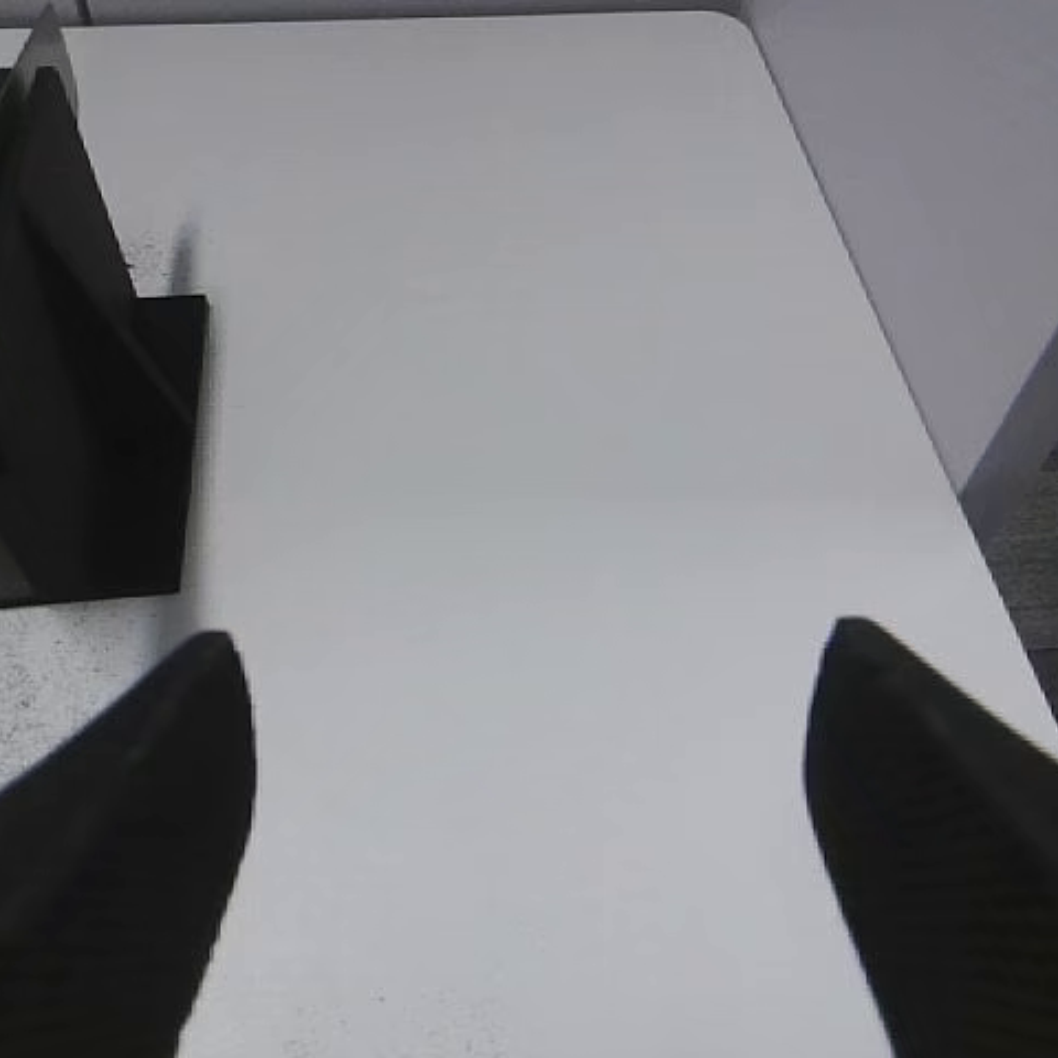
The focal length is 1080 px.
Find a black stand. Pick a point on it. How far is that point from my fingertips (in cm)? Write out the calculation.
Where the fingertips would meet: pixel (538, 715), depth ≈ 12.1 cm
Black stand: pixel (67, 417), depth ≈ 37.8 cm
Ahead = object depth - fingertip depth = 37.8 - 12.1 = 25.7 cm
Right of the fingertips ≈ -16.6 cm
Down from the fingertips ≈ -5.0 cm
Distance = √(ahead² + right² + down²) = √(25.7² + (-16.6)² + (-5.0)²) = 31.0 cm
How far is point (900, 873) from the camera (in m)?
0.098
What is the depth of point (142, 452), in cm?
43.0
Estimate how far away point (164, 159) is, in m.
0.550
